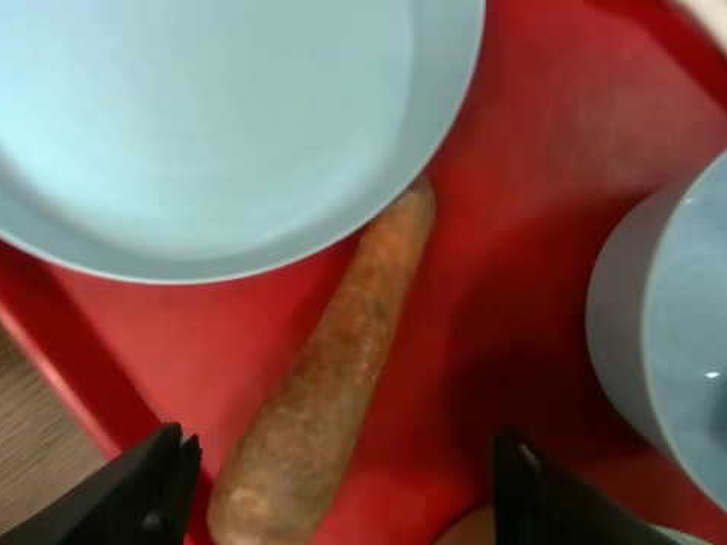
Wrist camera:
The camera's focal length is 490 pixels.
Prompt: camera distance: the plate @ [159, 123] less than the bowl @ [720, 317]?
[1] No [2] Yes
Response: [2] Yes

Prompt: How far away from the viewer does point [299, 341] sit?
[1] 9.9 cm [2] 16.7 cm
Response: [2] 16.7 cm

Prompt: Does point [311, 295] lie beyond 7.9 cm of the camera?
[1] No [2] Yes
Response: [2] Yes

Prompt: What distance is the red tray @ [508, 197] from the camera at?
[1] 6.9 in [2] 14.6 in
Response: [1] 6.9 in

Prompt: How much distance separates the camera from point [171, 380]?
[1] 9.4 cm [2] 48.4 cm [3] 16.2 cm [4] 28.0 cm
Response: [3] 16.2 cm

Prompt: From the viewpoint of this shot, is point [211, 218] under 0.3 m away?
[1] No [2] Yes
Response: [2] Yes

